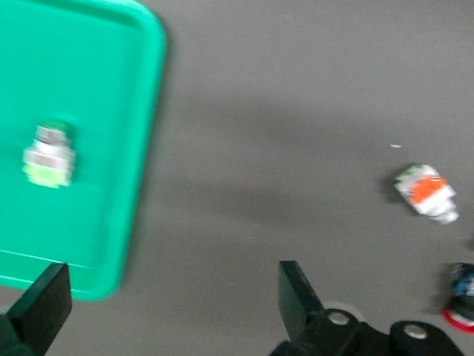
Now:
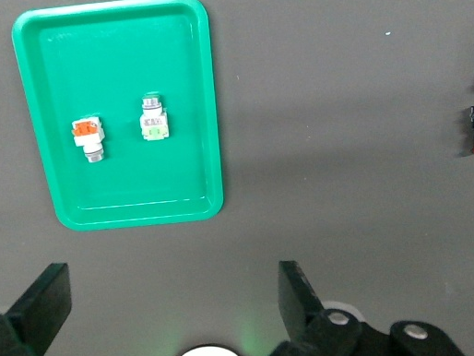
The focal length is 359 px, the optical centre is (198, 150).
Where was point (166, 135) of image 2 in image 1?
[61, 183]
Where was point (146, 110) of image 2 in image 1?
[39, 141]
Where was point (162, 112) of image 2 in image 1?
[62, 151]
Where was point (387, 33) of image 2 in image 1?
[396, 146]
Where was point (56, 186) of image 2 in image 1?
out of view
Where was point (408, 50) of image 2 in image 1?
[411, 174]
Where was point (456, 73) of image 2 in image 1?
[456, 219]
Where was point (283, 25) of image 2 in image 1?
[266, 89]
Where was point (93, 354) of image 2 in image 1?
out of view
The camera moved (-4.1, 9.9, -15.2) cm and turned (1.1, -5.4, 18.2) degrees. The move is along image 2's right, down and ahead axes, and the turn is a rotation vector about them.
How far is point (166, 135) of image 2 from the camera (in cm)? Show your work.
In image 1: (61, 183)
Lens distortion: small
Without the rotation = (61, 183) rotated by (-1.1, 5.4, -18.2) degrees = (115, 224)
Shift in y = 224 - 135 = 89 px
Pixels from centre = 224 - 150 = 74 px
Depth = (focal length × move down - pixels from centre × move ahead) / shift = (359 × 9.9 - 74 × (-15.2)) / 89 = (3554.1 - (-1124.8)) / 89 = 4678.9 / 89 = 52.6 cm
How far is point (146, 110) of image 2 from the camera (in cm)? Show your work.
In image 1: (39, 141)
Lens distortion: small
Without the rotation = (39, 141) rotated by (-1.1, 5.4, -18.2) degrees = (83, 191)
Shift in y = 191 - 110 = 81 px
Pixels from centre = 191 - 150 = 41 px
Depth = (focal length × move down - pixels from centre × move ahead) / shift = (359 × 9.9 - 41 × (-15.2)) / 81 = (3554.1 - (-623.2)) / 81 = 4177.3 / 81 = 51.6 cm
